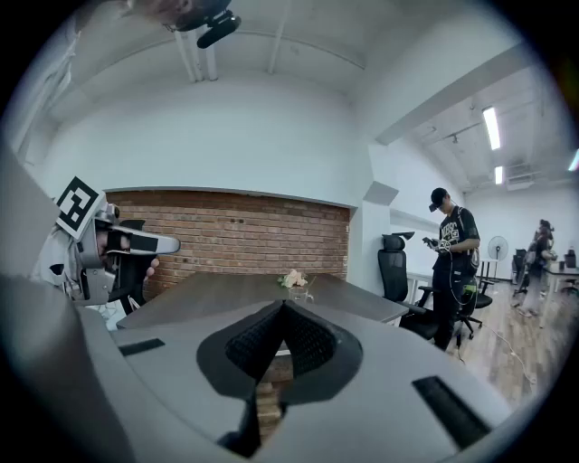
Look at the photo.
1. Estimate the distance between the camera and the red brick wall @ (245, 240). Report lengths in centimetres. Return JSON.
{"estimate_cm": 108.9}
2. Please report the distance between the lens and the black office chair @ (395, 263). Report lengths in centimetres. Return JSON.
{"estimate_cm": 106.5}
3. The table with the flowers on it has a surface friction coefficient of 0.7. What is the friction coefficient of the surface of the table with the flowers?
0.7
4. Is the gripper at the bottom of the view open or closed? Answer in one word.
Open
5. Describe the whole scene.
A gripper is held in front of a table with some flowers on it, with a brick wall behind. Another hand-held device with a square black and white marker is on the left. On the right, someone stands by office chairs looking down at something in their hands, and more of the room stretches away behind them.
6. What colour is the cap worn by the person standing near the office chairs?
Black
